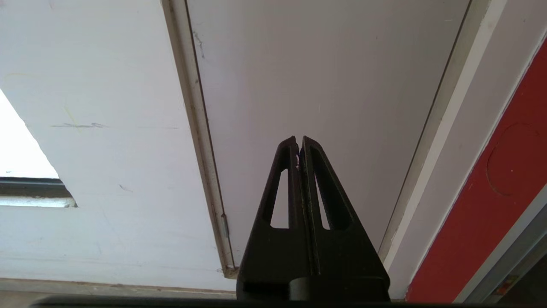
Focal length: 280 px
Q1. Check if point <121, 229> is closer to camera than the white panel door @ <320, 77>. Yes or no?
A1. No

